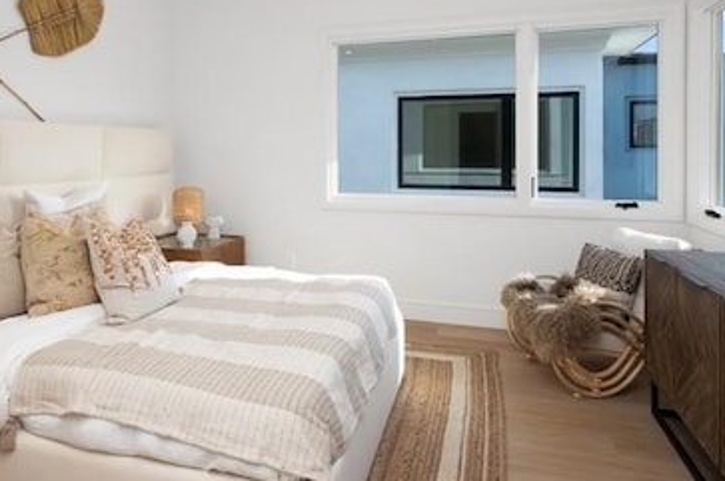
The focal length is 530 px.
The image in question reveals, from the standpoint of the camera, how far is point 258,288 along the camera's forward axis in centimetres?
260

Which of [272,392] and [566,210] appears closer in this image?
[272,392]

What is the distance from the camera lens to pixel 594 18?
3.54m

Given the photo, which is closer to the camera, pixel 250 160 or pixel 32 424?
pixel 32 424

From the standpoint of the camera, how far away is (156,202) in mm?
3824

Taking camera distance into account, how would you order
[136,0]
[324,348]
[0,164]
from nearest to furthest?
[324,348]
[0,164]
[136,0]

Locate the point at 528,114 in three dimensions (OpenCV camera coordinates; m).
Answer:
(1.16, -0.92, 3.82)

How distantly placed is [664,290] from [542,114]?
1.79 meters

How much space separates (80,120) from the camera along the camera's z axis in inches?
127

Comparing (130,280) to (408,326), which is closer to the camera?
(130,280)

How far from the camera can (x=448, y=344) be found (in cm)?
369

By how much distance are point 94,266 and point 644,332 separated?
261 centimetres

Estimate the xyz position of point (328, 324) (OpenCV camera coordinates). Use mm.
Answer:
(-145, 317, 2141)

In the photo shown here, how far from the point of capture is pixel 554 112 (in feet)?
12.7

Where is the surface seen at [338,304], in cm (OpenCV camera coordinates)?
(-12, 27, 238)

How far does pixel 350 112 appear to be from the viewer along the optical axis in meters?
4.25

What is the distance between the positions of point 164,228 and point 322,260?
48.9 inches

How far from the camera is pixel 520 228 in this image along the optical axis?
12.8 ft

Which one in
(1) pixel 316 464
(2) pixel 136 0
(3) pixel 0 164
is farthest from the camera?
(2) pixel 136 0

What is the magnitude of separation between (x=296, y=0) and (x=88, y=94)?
1.74 meters

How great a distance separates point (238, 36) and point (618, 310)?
3282mm

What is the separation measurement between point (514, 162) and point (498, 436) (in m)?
2.04

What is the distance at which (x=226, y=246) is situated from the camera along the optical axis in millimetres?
3858
